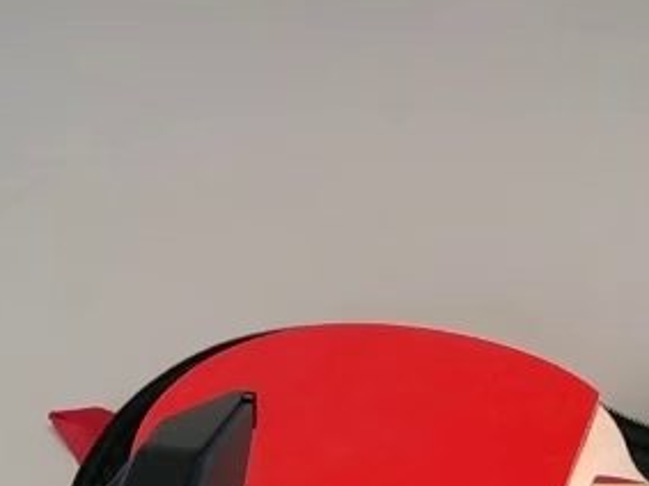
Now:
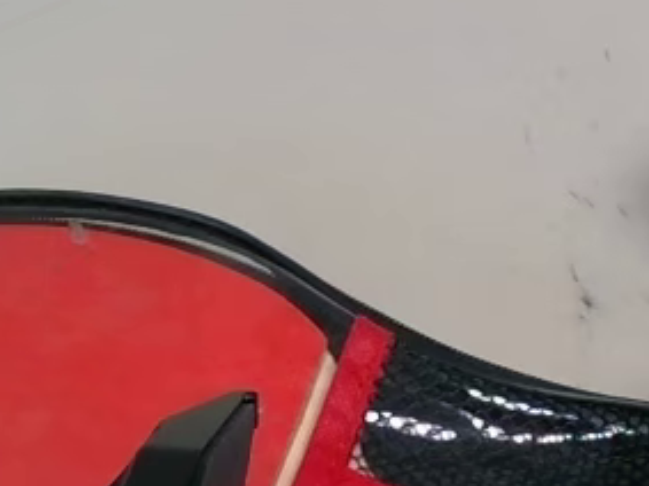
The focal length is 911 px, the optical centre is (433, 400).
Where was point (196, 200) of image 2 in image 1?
[461, 319]
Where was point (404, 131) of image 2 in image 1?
[613, 273]
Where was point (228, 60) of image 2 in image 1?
[476, 226]
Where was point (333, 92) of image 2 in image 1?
[556, 247]
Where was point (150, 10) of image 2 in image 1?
[417, 194]
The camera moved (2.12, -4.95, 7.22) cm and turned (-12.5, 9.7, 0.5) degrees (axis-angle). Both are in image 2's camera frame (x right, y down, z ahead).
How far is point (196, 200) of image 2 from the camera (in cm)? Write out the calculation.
Match in image 1: (461, 319)
Lens distortion: small
Without the rotation = (461, 319) rotated by (12.5, -9.7, -0.5) degrees = (301, 109)
Disparity in x = 301 - 196 = 105 px
Pixels from centre = 301 - 433 = -132 px
Depth = (focal length * move right - pixels from centre * move ahead) / disparity = (911 * 2.12 - (-132) * 7.22) / 105 = (1931.32 - (-953.04)) / 105 = 2884.36 / 105 = 27.5 cm
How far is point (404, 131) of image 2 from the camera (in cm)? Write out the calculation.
Match in image 1: (613, 273)
Lens distortion: small
Without the rotation = (613, 273) rotated by (12.5, -9.7, -0.5) degrees = (459, 64)
Disparity in y = 64 - 131 = -67 px
Pixels from centre = 64 - 400 = -336 px
Depth = (focal length * move down - pixels from centre * move ahead) / disparity = (911 * (-4.95) - (-336) * 7.22) / (-67) = (-4509.45 - (-2425.92)) / (-67) = -2083.53 / (-67) = 31.1 cm
